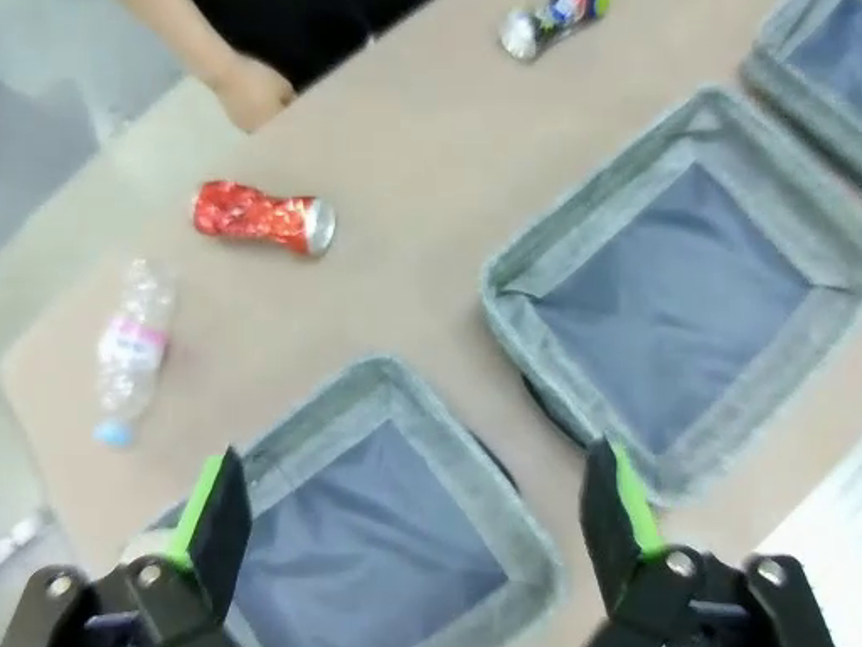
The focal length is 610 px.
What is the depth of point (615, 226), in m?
0.49
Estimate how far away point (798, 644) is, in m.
0.07
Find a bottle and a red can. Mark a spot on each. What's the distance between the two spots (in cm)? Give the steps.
Bottle: pixel (132, 344), depth ~ 50.7 cm
Red can: pixel (229, 209), depth ~ 53.0 cm
Difference across the image ~ 14.6 cm
Depth difference = 53.0 - 50.7 = 2.3 cm
Total distance = sqrt(difference across the image**2 + depth difference**2) = sqrt(14.6**2 + 2.3**2) = 14.8 cm
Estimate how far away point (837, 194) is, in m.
0.38
